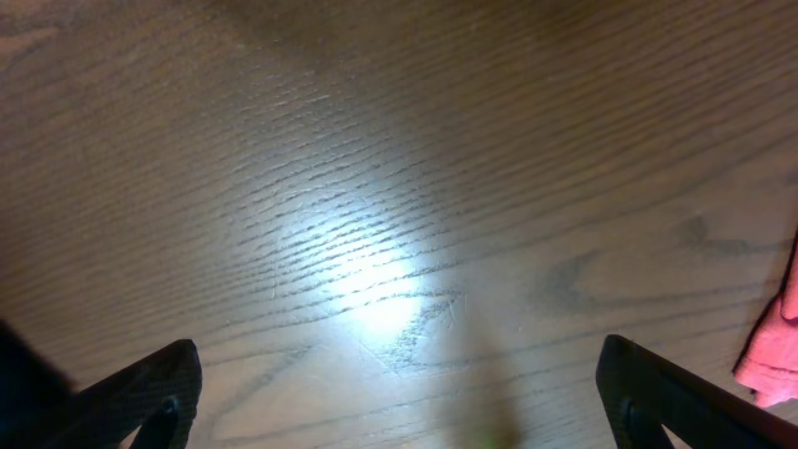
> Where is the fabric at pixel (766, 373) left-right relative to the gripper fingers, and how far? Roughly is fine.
9 inches to the right
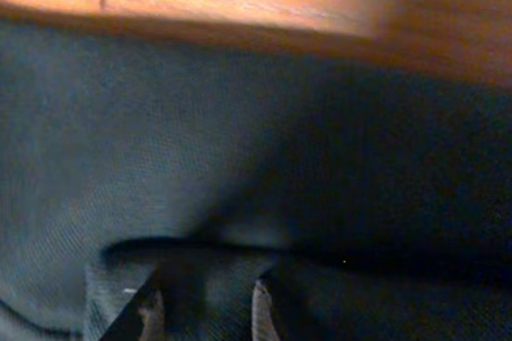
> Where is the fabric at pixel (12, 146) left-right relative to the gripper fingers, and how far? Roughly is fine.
2 inches to the left
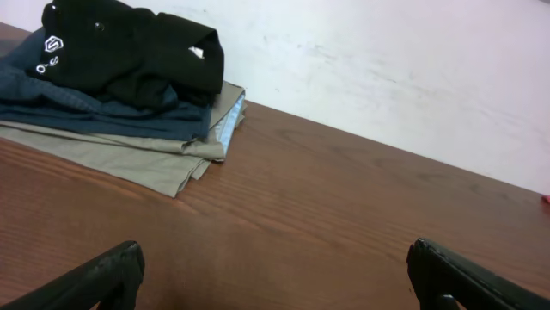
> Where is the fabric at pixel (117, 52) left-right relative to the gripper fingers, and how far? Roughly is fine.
8 inches to the left
